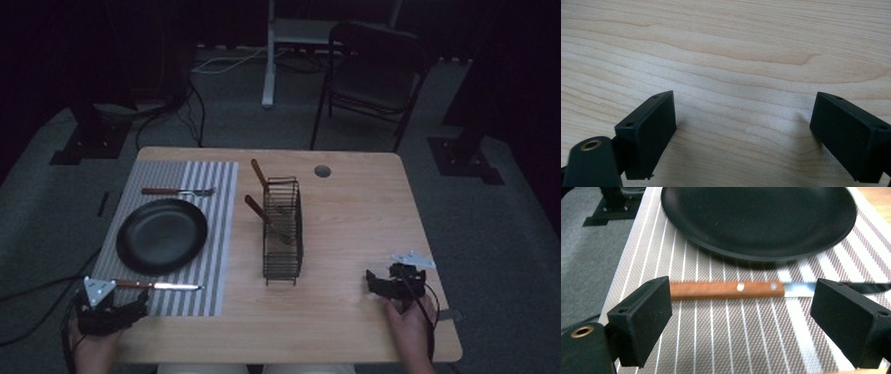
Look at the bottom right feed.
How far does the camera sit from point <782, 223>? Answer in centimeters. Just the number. 19.1
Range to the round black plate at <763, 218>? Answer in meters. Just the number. 0.195
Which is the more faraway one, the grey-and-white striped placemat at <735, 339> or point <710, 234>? point <710, 234>
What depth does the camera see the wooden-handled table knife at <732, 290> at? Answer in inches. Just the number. 5.4
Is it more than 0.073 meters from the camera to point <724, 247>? Yes.
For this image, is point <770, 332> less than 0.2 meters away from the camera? Yes.
